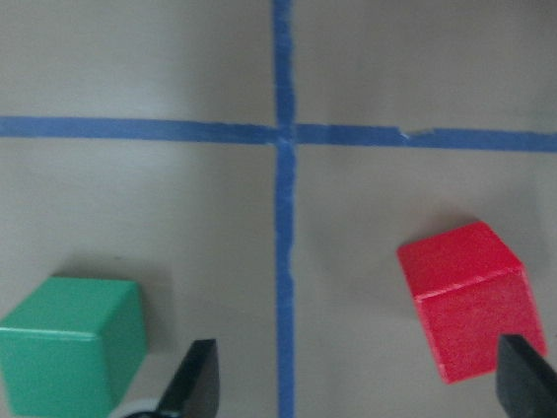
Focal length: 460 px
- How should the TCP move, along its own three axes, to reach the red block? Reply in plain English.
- The TCP reaches the red block after a tool-frame translation of 5.1 cm right, 1.1 cm up and 3.7 cm forward.
